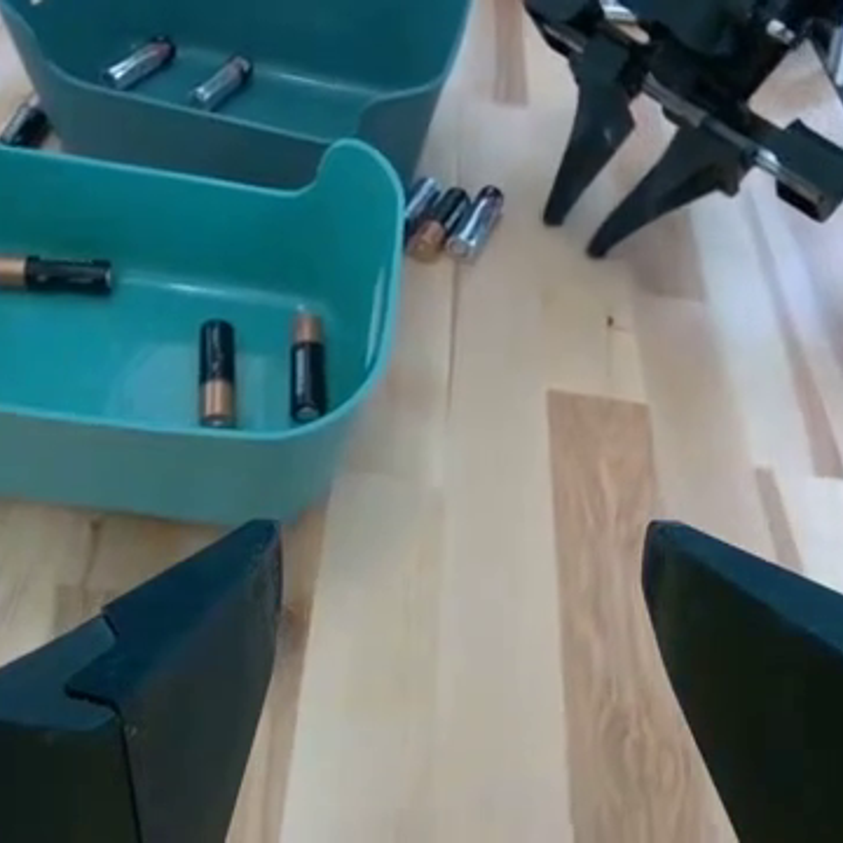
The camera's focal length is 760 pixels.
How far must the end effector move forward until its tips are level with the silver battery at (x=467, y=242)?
279 mm.

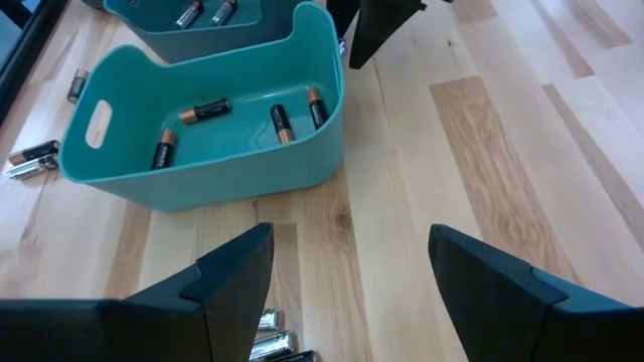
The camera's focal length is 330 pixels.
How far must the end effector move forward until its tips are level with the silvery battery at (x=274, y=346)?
60 mm.

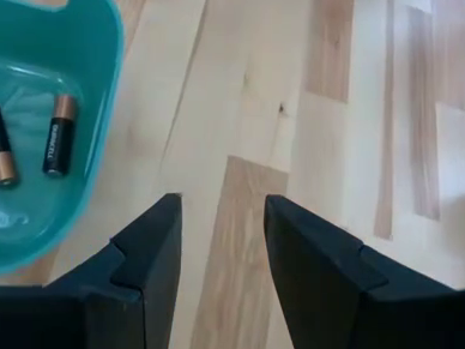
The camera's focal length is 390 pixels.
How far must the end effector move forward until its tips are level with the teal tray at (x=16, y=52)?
149 mm.

